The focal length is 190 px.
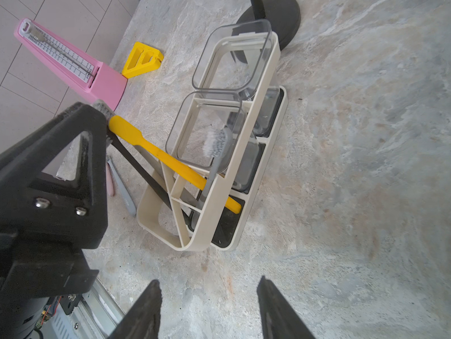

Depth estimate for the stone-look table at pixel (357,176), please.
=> 22.9 cm.
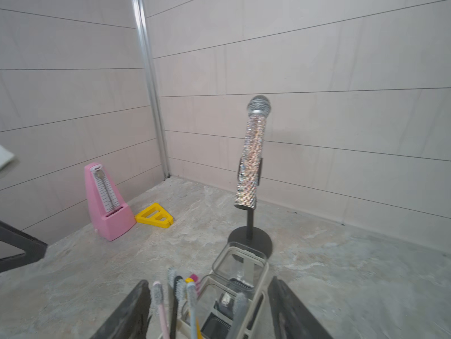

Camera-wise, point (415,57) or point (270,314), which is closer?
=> Point (270,314).
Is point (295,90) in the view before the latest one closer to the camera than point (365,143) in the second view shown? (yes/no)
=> Yes.
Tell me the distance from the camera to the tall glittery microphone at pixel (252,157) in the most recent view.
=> 37.6 cm.
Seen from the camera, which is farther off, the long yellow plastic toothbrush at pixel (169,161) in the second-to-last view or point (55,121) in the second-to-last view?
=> The long yellow plastic toothbrush at pixel (169,161) in the second-to-last view.
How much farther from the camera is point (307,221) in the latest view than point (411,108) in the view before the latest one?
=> 34.8 cm.
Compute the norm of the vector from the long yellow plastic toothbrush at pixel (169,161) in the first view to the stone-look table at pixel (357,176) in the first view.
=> 20.9 cm.
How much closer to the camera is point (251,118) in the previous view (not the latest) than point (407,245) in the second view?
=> 29.2 cm.
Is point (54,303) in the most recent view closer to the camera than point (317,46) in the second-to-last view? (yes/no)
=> No.
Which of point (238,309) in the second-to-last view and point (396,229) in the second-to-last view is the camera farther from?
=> Point (238,309) in the second-to-last view.
